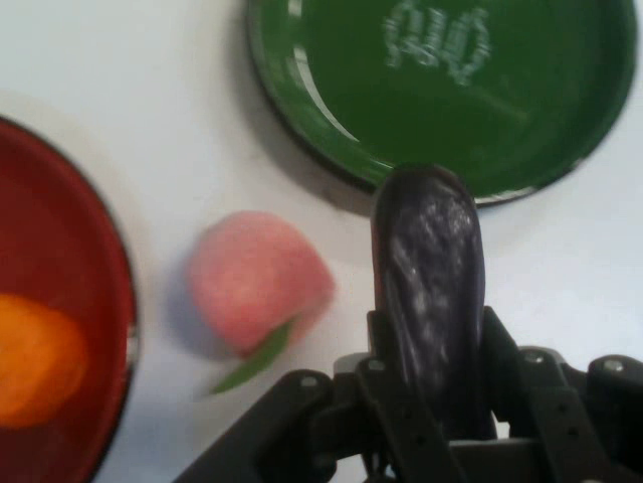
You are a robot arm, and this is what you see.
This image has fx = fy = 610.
1. What's the distance from my viewpoint to the red plate at pixel (50, 221)?
Approx. 32.1 cm.
2. Would you say point (542, 37) lies more than 10 cm from where the camera is?
Yes.
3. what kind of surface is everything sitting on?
a plain white surface
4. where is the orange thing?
on the red plate
5. By how much does the camera's distance to the green plate at pixel (441, 90) exceed its distance to the eggplant at pixel (431, 283)?
Approx. 18.1 cm.
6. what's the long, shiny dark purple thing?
it looks like an eggplant, held in the gripper.
7. The red plate at pixel (50, 221) to point (345, 156), how far?
Approx. 15.8 cm.
